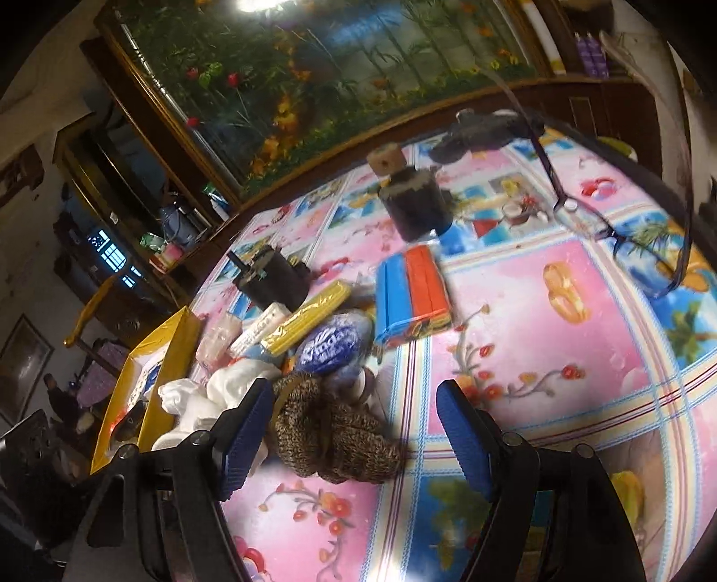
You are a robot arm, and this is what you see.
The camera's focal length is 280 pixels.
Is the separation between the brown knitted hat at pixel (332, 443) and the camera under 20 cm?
yes
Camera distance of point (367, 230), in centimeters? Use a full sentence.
Point (367, 230) has a depth from the camera of 33.6 cm.
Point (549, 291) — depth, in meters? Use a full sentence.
Measured from the camera, point (549, 291) is 0.148 m away.
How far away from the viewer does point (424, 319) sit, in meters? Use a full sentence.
In camera coordinates, point (424, 319) has a depth of 0.171 m.
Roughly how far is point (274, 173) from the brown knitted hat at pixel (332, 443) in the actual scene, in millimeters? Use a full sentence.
Taking depth into account, point (274, 173) and the brown knitted hat at pixel (332, 443) are 1523 mm apart.
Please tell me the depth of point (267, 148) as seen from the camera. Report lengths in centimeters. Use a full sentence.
Measured from the camera, point (267, 148) is 124.3 cm away.
